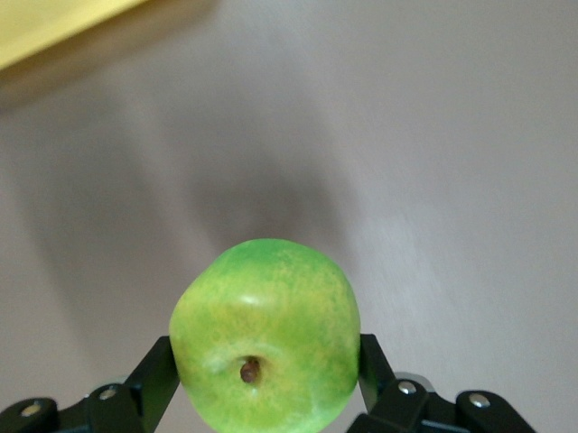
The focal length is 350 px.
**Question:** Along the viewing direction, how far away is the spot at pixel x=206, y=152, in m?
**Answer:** 0.295 metres

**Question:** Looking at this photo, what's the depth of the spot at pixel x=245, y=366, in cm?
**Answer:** 11.7 centimetres

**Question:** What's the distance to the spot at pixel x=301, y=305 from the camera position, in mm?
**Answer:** 116 millimetres

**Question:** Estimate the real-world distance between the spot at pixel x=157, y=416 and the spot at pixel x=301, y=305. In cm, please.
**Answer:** 6.9 centimetres

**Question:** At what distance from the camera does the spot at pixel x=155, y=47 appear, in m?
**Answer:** 0.299 metres

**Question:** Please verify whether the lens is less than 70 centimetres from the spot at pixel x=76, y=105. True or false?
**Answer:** true

